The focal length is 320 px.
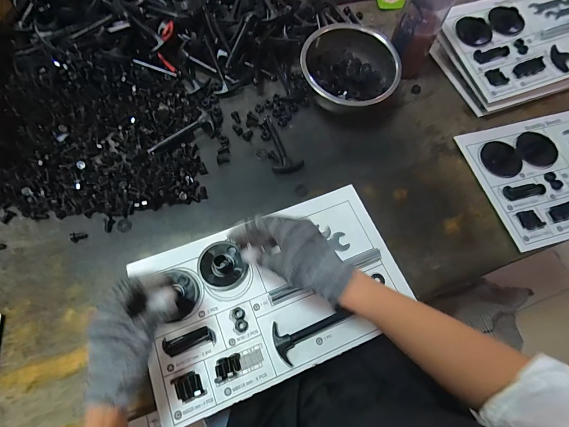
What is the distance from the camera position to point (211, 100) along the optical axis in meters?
0.592

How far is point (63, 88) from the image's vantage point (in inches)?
20.94

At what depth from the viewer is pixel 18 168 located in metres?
0.489

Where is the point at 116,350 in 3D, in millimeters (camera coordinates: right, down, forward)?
(-166, 135, 311)

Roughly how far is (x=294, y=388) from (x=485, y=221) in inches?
15.66

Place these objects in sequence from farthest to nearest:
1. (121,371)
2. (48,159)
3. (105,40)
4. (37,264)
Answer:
(105,40) > (48,159) > (37,264) > (121,371)

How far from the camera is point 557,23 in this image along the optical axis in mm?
627

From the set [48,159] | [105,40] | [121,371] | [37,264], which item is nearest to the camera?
[121,371]

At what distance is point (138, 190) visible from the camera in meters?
0.497

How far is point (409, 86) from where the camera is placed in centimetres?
63.0

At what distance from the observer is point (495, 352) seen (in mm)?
328

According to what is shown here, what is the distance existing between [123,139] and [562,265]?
64.82 inches

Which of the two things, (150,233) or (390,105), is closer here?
(150,233)

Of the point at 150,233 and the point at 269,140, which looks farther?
the point at 269,140

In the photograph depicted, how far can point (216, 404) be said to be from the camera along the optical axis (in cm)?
39.5

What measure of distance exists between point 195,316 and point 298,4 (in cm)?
64.3

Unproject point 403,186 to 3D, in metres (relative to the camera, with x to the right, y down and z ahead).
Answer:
(0.207, -0.048, 0.548)

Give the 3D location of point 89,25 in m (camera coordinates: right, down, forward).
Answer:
(-0.356, -0.342, 0.574)

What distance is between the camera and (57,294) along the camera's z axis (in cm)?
44.2

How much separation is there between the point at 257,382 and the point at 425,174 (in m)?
0.429

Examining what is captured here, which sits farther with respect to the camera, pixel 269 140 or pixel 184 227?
pixel 269 140

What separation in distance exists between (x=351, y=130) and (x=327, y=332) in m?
0.360

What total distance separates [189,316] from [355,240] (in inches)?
10.54
